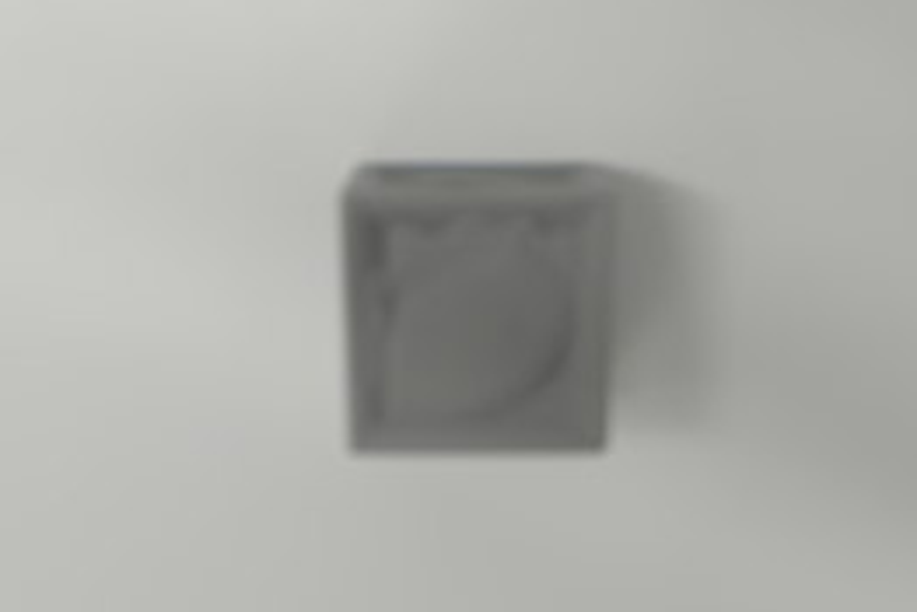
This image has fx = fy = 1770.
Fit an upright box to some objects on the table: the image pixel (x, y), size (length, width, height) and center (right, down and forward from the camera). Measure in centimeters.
- gray cube: [477, 295], [5.5, 5.2, 5.3], [0.5, -0.2, 38.6] cm

